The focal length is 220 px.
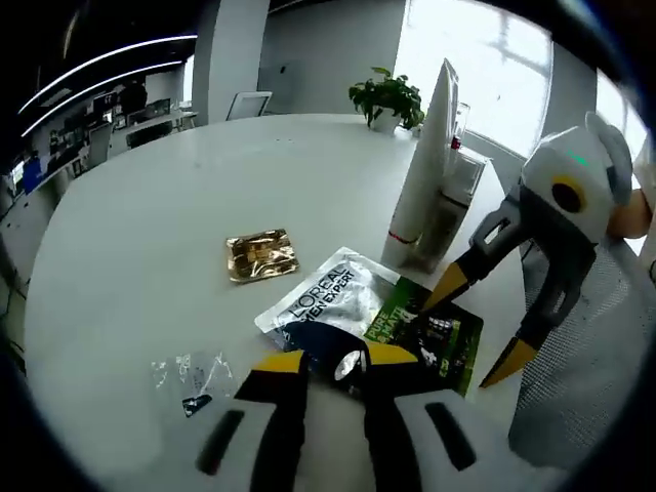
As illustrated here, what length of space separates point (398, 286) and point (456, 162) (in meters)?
0.115

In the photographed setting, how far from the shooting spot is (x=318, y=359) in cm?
12.2

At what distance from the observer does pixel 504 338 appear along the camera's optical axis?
14.4cm

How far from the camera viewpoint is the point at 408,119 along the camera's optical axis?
867mm

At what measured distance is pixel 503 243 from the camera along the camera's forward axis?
125mm

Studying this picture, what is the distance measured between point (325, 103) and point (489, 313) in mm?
2963

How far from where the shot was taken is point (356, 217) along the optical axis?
0.866 feet

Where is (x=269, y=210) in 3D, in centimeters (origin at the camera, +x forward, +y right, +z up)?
(25.3, -7.7, 4.2)

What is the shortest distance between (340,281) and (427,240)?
0.285 feet

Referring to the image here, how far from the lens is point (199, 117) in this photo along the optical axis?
78.76 inches

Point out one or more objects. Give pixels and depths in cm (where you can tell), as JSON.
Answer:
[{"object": "tall white tube", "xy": [425, 164], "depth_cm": 14.1}, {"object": "small gold sachet", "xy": [261, 254], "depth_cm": 19.3}, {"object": "potted plant", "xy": [384, 97], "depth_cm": 77.5}, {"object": "clear plastic packet", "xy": [190, 374]}, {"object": "white round table", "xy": [154, 205], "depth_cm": 23.5}]

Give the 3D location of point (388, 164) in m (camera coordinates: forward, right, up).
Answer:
(0.474, 0.132, 0.190)

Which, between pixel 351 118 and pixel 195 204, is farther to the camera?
pixel 351 118

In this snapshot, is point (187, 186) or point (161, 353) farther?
point (187, 186)

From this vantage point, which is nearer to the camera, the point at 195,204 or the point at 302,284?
the point at 302,284

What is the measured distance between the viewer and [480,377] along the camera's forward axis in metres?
0.117

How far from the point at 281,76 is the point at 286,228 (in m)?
3.422

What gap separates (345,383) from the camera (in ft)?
0.368
